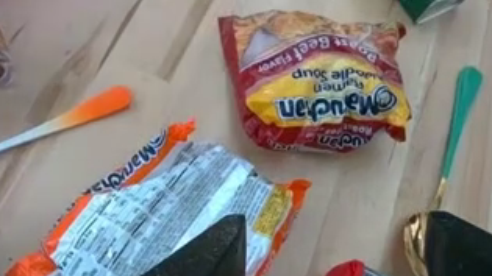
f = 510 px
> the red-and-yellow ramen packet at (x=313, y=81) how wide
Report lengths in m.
0.115 m
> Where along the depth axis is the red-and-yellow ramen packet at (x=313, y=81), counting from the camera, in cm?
32.7 cm
